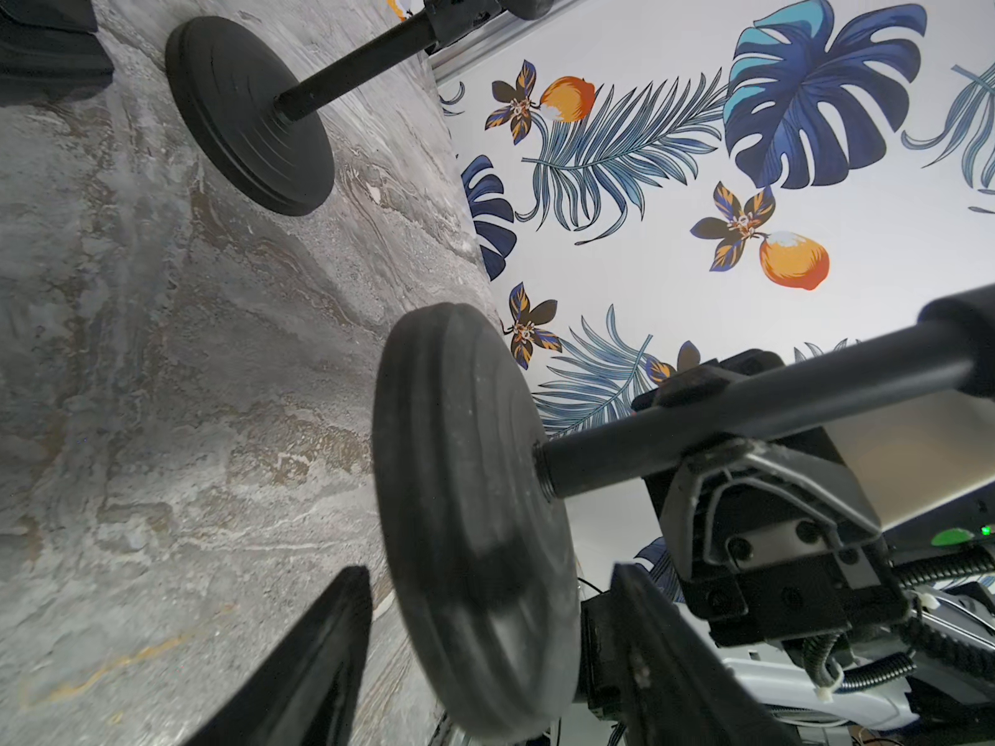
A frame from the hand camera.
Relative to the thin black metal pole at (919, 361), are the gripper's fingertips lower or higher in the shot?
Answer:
Lower
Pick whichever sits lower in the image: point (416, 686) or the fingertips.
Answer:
Point (416, 686)
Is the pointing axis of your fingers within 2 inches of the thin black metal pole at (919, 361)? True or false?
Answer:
False
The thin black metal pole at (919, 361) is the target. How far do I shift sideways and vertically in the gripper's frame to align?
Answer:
Right by 4.2 inches and up by 1.5 inches
